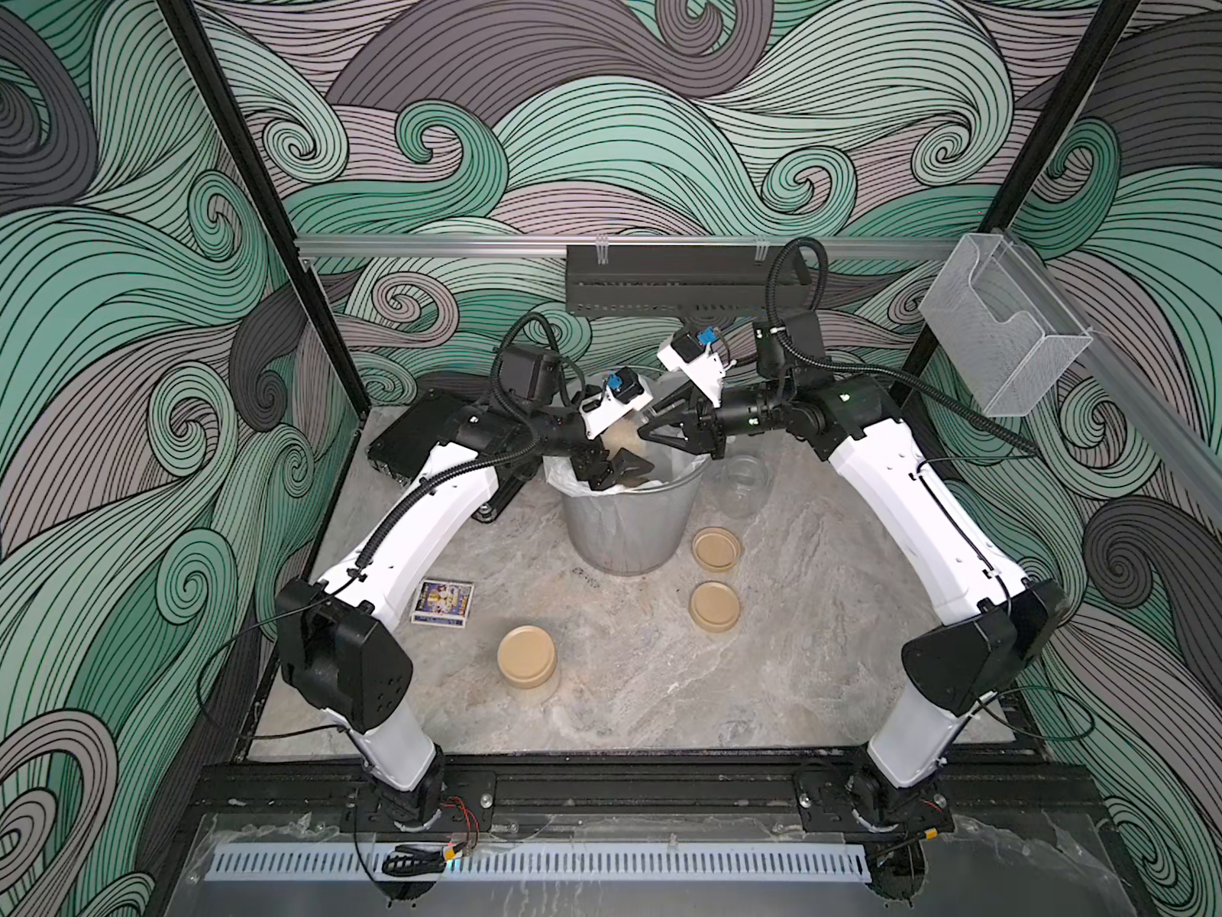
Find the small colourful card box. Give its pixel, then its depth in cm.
(439, 601), 91.9 cm
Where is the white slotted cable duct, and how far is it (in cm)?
(326, 861), 71.2 cm
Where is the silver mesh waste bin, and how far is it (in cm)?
(629, 533), 85.9 cm
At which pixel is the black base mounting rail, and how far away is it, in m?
(796, 795), 0.752 m
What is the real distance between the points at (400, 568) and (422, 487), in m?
0.08
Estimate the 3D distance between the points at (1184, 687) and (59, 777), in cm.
125.7
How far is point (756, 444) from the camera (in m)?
1.18
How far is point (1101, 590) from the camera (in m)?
0.76
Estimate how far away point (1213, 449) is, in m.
0.62
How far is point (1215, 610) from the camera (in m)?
0.62
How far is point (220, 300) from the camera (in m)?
0.81
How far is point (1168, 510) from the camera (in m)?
0.67
